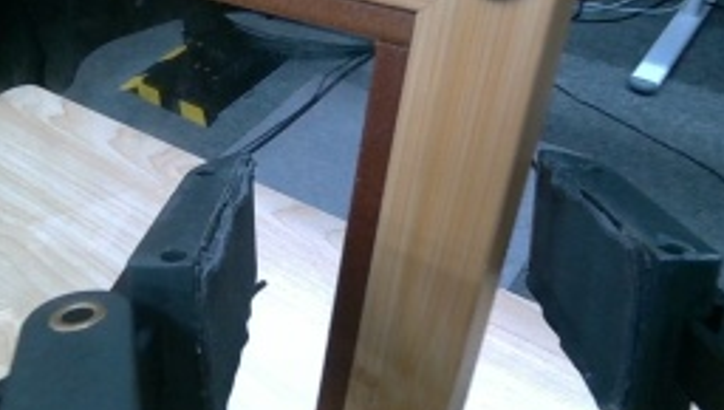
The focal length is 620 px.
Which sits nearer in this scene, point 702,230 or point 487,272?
point 487,272

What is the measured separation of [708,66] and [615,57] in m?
0.212

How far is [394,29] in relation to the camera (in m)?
0.073

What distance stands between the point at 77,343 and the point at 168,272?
0.039 feet

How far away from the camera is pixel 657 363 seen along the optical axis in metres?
0.076

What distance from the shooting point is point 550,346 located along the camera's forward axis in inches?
13.26

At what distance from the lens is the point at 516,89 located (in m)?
0.069

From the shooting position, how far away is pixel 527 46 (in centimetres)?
6.8

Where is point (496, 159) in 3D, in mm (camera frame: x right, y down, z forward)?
(16, -5, 72)

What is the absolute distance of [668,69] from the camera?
1.446 metres

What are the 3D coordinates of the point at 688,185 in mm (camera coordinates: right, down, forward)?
(649, -41, 1239)

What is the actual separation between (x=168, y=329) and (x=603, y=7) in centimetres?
185.4

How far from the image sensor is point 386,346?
0.286ft

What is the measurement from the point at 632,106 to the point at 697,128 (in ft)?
0.466

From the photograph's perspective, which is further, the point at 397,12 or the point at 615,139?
the point at 615,139

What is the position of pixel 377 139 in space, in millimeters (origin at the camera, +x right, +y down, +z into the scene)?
(2, -8, 79)

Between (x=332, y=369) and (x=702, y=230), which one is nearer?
(x=332, y=369)

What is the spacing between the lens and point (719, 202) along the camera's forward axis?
1.207 meters

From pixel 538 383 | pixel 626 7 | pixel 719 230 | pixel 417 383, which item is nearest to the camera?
pixel 417 383

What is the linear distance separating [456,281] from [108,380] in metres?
0.042

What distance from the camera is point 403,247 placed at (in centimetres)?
8.2

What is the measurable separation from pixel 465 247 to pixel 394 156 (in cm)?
1.4

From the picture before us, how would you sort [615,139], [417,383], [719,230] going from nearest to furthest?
[417,383] < [719,230] < [615,139]
